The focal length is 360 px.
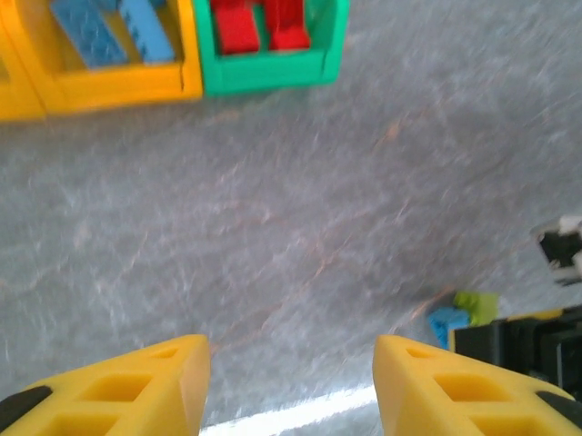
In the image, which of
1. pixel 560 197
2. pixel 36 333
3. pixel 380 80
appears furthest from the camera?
pixel 560 197

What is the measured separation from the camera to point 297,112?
347 millimetres

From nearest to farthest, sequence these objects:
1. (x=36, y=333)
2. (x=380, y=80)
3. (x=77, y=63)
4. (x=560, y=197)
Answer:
(x=36, y=333) → (x=77, y=63) → (x=380, y=80) → (x=560, y=197)

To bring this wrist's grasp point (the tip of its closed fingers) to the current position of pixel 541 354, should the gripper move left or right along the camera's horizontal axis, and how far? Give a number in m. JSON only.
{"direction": "right", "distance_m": 0.144}

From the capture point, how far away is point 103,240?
0.298 meters

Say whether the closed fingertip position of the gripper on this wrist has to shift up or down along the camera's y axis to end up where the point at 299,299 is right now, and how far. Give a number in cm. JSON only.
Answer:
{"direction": "down", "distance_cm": 3.8}

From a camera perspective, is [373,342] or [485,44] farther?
[485,44]

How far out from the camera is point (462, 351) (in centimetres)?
25.0

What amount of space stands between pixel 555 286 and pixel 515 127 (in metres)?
0.179

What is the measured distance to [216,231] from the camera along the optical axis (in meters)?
0.317

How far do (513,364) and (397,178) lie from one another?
193 millimetres

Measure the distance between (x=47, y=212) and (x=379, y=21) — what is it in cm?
37.1

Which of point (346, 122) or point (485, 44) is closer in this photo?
point (346, 122)

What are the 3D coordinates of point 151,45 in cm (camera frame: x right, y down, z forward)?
(-11.1, -14.2, 29.0)

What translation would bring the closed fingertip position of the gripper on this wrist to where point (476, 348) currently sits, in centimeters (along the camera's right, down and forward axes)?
(12.6, 5.2, 14.4)

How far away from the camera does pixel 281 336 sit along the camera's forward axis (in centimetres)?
31.7

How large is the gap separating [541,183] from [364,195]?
21.4 cm

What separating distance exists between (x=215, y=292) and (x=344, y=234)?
0.129m

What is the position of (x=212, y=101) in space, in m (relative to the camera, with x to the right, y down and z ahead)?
(-0.069, -0.109, 0.331)

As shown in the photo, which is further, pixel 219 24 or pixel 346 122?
pixel 346 122

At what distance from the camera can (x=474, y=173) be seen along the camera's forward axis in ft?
1.242

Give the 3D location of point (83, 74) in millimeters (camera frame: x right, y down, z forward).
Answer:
(-152, -108, 265)

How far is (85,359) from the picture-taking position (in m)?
0.284

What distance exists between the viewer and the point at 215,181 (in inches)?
12.71

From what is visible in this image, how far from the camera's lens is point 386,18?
1.251 ft

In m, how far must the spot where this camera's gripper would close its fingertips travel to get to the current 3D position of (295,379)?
0.246

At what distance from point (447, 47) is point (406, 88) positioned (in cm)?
7.6
